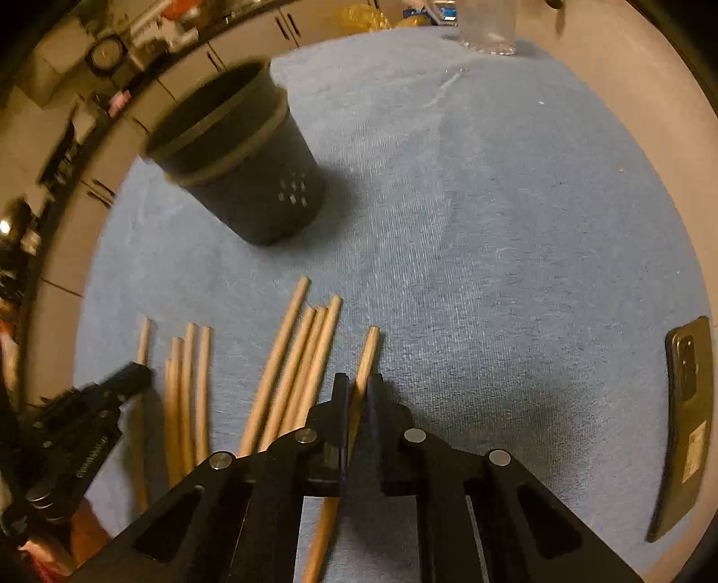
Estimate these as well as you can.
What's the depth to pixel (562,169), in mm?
Around 132 millimeters.
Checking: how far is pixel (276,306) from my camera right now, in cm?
Estimated at 15.7 centimeters.
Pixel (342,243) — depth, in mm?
Close to 157 millimeters.
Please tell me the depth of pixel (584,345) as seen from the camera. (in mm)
106 millimeters or so.
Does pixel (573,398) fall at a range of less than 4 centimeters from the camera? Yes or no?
No
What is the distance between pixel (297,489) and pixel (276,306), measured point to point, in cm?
It comes to 11.1 centimeters.
